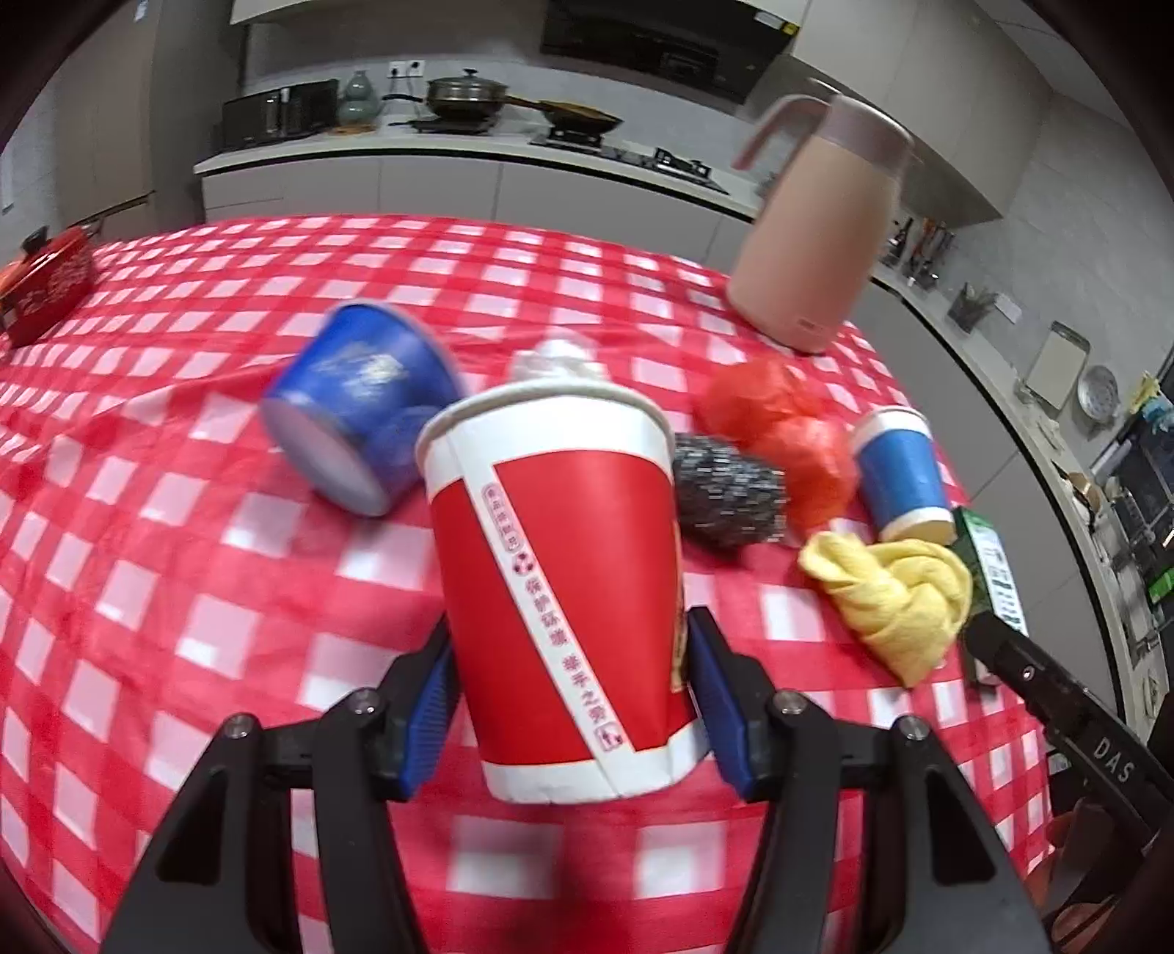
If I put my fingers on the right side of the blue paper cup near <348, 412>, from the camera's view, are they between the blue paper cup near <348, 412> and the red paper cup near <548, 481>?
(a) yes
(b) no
a
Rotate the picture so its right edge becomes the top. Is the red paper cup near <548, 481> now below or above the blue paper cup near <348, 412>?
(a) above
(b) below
a
